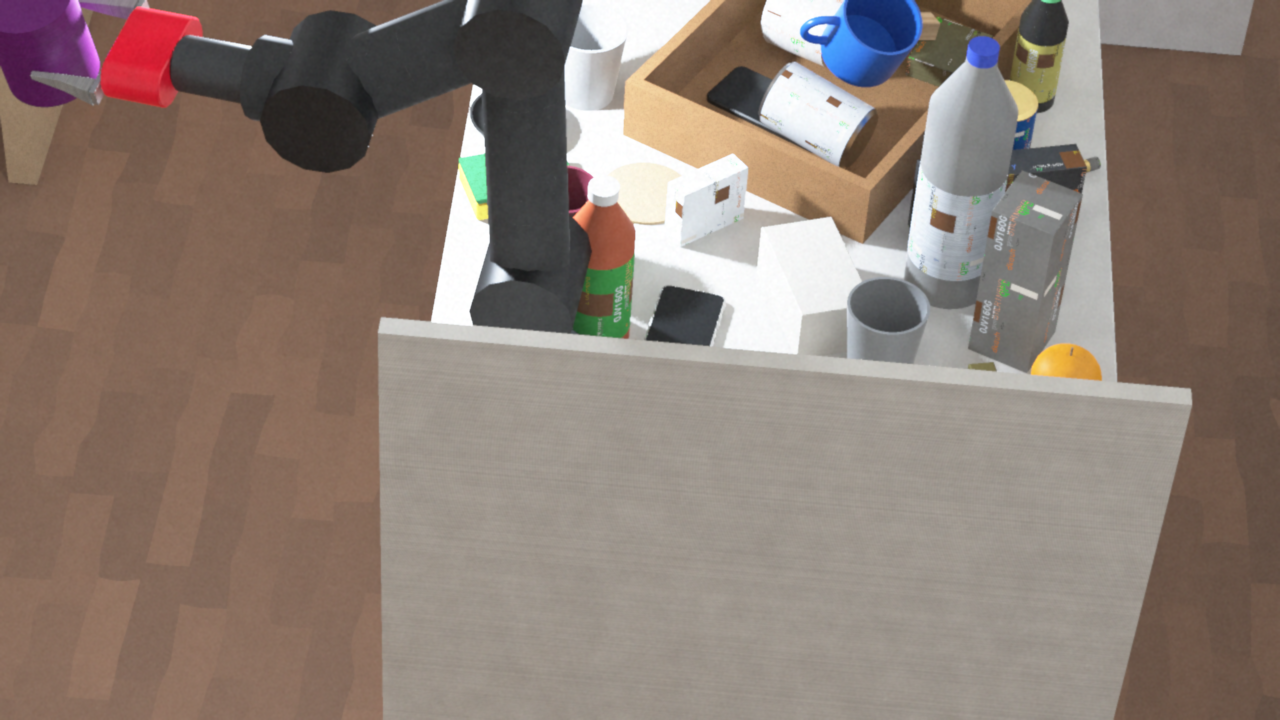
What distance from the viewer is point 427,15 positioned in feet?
9.003

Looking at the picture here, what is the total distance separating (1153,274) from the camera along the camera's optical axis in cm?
454.2

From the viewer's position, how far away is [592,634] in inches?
117.45

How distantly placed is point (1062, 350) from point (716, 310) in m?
0.355

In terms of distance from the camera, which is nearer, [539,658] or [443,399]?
[443,399]

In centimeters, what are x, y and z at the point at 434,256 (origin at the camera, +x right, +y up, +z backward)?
(-29.8, 15.0, -449.2)

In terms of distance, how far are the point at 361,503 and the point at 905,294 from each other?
128.6cm

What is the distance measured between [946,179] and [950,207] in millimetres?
35

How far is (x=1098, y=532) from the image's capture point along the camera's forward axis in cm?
282.9

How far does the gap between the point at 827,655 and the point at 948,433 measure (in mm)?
327

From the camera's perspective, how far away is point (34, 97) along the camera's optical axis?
287.0 cm

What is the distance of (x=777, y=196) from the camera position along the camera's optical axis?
129.09 inches

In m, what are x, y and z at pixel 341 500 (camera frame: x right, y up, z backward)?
(-0.399, -0.188, -4.144)

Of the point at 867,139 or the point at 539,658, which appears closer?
the point at 539,658

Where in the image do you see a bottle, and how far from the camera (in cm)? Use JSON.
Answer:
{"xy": [606, 263], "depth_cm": 302.5}

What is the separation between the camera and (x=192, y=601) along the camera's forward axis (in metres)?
4.005

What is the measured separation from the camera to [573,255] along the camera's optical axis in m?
2.962

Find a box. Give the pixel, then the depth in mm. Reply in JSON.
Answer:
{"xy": [706, 200], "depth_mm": 3210}

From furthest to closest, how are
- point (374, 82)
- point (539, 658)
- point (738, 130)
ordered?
point (738, 130) → point (539, 658) → point (374, 82)
